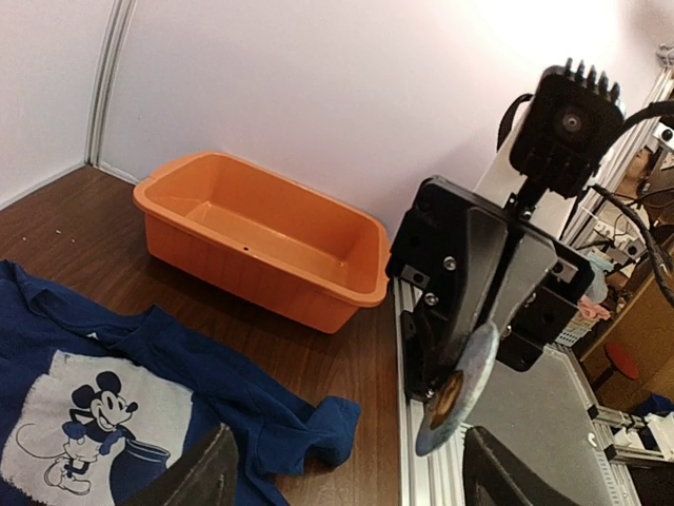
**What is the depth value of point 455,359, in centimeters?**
It's 10.4 cm away.

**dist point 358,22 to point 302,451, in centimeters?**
Around 62.9 cm.

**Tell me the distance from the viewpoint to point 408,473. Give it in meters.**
About 0.371 m from the camera.

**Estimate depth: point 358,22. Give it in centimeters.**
The camera is 51.5 cm from point 358,22.

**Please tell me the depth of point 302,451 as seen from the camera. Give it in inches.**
About 11.1 in.

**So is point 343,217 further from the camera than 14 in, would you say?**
Yes.

